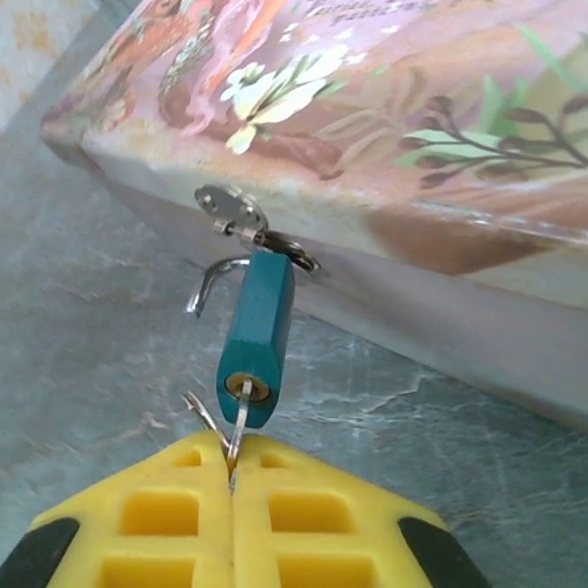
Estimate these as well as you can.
If the jaws kept going straight ahead, would they pass within 0.01 m of the tiny blue padlock?
Answer:
No.
What's the range from the camera to the tiny blue padlock, in meters? Number only.
Answer:
0.09
